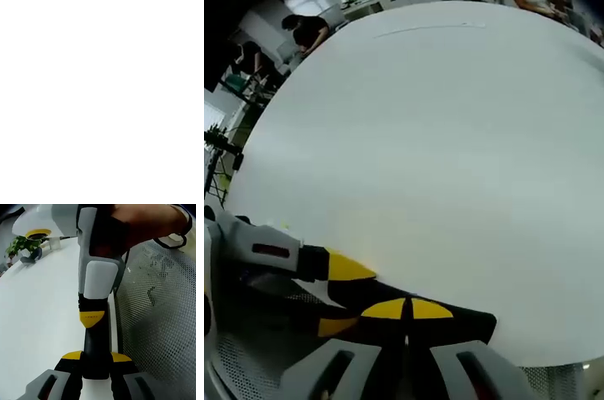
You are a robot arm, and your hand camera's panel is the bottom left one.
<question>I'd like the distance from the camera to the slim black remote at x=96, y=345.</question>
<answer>~11 centimetres.</answer>
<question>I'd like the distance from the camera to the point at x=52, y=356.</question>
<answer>~11 centimetres.</answer>
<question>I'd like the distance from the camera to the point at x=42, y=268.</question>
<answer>~31 centimetres.</answer>
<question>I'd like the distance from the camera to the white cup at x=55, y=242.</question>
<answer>~49 centimetres.</answer>
